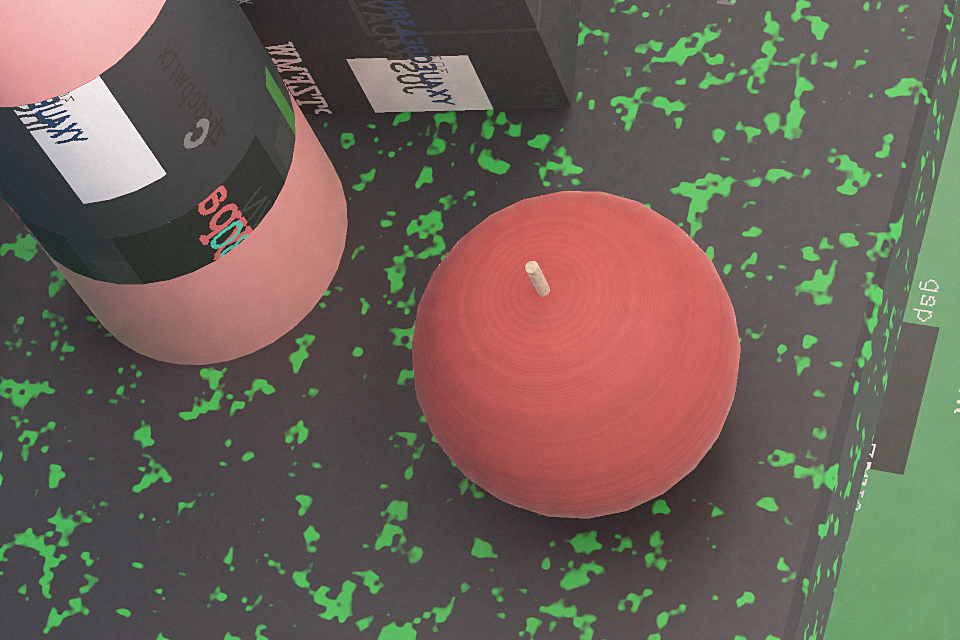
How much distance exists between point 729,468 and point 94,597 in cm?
13.3

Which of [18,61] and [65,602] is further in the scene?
[65,602]

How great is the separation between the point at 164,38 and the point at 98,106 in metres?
0.02

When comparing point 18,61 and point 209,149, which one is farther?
point 209,149

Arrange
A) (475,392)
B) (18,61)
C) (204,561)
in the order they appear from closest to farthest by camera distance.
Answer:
(18,61) < (475,392) < (204,561)

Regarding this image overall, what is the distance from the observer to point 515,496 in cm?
64.8

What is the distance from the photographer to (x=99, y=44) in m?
0.60

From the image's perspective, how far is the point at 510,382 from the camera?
2.071 feet

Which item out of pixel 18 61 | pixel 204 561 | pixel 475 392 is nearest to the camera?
pixel 18 61

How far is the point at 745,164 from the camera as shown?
70.1cm

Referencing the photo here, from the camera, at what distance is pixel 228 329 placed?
69.8 centimetres

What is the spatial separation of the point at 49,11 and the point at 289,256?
11.8 centimetres

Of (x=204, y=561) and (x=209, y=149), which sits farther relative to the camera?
(x=204, y=561)

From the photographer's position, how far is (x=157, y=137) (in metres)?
0.63

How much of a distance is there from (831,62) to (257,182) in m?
0.13

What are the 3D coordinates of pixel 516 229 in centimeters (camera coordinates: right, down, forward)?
(0.7, -1.7, 64.4)

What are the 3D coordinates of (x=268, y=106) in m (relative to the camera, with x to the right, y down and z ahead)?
(-0.042, -0.042, 0.665)

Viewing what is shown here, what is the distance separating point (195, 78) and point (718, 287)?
107 mm

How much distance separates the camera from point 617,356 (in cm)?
62.9

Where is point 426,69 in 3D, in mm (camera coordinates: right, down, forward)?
(-11, -52, 706)

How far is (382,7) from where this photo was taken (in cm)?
68.4

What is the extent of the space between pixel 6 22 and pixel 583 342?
0.12 m

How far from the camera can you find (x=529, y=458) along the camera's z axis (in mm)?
636
